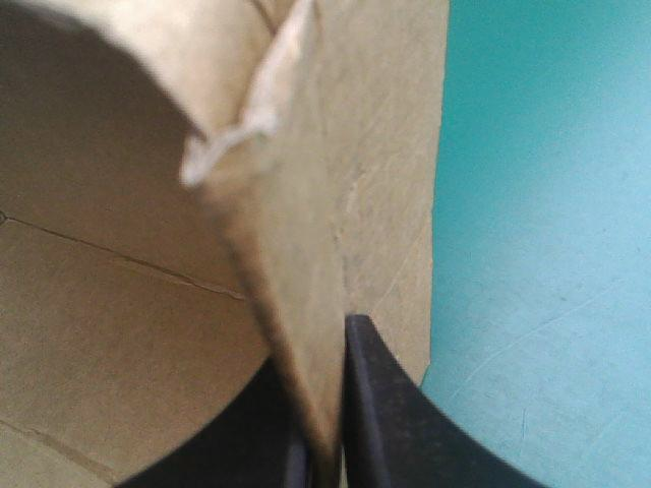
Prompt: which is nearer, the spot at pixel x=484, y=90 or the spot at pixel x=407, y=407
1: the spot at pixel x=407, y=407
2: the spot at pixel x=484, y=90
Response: 1

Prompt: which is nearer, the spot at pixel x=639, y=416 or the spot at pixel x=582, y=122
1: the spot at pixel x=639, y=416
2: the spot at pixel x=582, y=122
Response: 1

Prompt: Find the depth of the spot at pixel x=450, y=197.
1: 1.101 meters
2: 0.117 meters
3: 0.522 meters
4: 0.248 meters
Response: 4

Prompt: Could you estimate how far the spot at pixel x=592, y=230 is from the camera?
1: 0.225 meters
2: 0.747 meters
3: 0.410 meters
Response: 1

